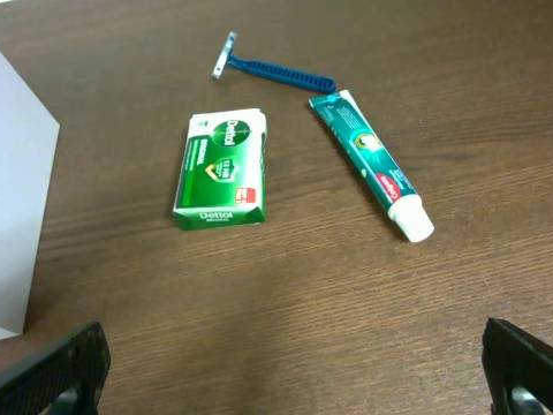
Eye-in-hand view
To pass between the green packet near column 218, row 201 and the toothpaste tube near column 336, row 108 without going around either, which side of the toothpaste tube near column 336, row 108 should the fingers skim past, left or right?
[A] left [B] right
Answer: [A]
If a line-scan sensor read this frame column by column starting from the right edge, which would it capture first, the green packet near column 218, row 201 or the toothpaste tube near column 336, row 108?
[A] the toothpaste tube [B] the green packet
Answer: [A]
